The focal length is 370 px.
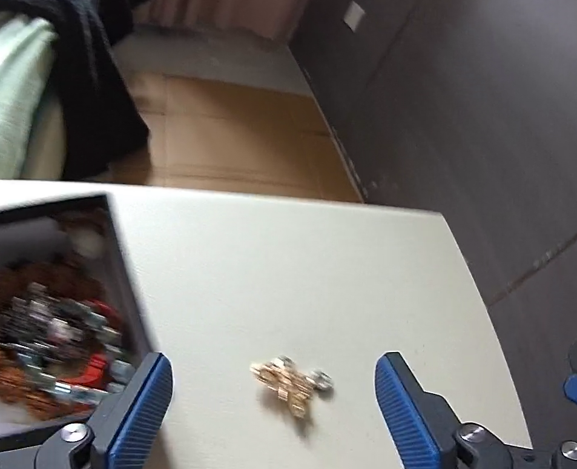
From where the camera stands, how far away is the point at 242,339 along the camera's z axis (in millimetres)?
222

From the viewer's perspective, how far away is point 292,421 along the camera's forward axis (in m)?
0.20

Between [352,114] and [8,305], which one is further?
[352,114]

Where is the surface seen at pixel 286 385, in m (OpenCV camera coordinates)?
(-0.001, 0.090, 0.210)

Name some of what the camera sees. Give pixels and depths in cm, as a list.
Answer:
- cream table [299,276]: 26.8 cm
- dark wall [541,82]: 54.7 cm
- open black box [39,324]: 15.2 cm

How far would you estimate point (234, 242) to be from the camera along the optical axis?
10.37 inches

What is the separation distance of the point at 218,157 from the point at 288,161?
0.672ft

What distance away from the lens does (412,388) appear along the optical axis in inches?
3.49

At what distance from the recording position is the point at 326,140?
118.7cm

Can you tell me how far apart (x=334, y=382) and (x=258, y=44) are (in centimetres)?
151.3

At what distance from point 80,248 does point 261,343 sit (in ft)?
0.40

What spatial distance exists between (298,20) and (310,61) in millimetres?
247

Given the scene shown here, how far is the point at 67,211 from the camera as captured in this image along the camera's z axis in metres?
0.17

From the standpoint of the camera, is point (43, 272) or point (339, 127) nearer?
point (43, 272)

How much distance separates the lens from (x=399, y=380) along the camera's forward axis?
0.305 ft

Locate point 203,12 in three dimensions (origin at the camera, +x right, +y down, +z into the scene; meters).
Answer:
(-0.326, -0.891, 1.271)

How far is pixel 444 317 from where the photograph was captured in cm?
29.7
